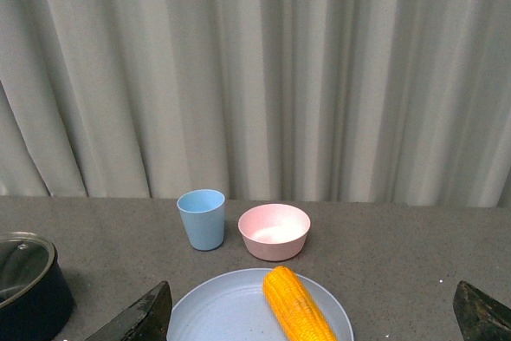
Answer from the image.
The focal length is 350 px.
Question: The corn on the left side of the tool? (Y/N)
Answer: N

Question: What's the approach distance from the fingertips to the corn? Roughly is fine. Write numbers in words.
Answer: nineteen centimetres

